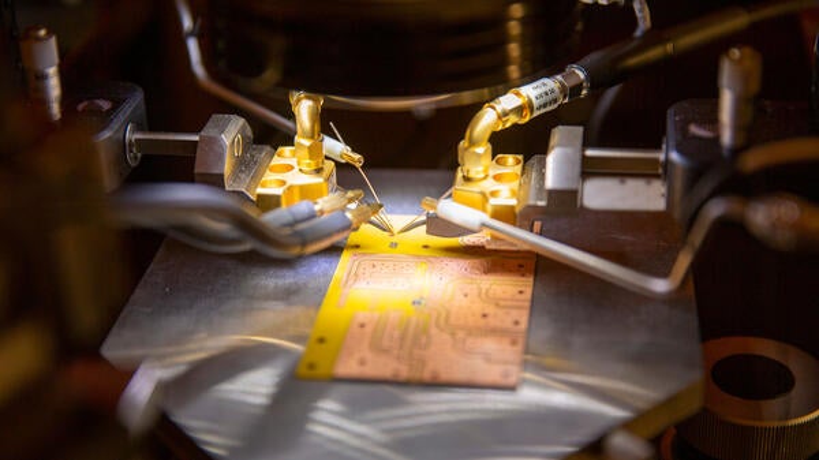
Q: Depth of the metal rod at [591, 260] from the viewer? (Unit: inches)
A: The metal rod at [591, 260] sits about 18.1 inches away.
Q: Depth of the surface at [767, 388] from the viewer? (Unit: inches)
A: The surface at [767, 388] sits about 19.6 inches away.
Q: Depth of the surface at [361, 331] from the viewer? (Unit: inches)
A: The surface at [361, 331] sits about 17.8 inches away.
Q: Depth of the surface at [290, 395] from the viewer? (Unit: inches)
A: The surface at [290, 395] sits about 17.1 inches away.
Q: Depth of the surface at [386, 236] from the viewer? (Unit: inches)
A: The surface at [386, 236] sits about 19.5 inches away.
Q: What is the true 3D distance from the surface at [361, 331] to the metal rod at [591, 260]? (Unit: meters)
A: Just about 0.060 meters.
